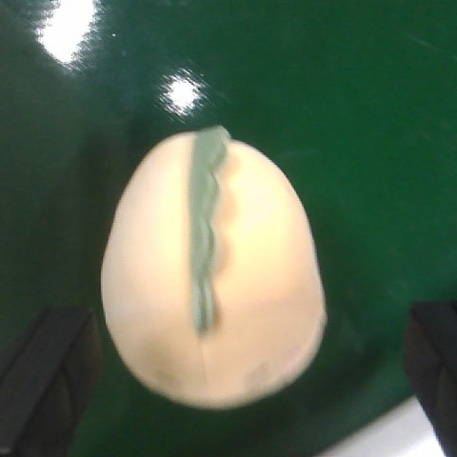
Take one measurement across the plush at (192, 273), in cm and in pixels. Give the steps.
True size ≈ 6.9 cm
Edges: (101, 291), (314, 249)
Size in pixels = √((314 − 101)² + (291 − 249)²) = 217 px
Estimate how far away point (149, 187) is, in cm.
14.4
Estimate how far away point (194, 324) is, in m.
0.130
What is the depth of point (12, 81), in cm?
21.1
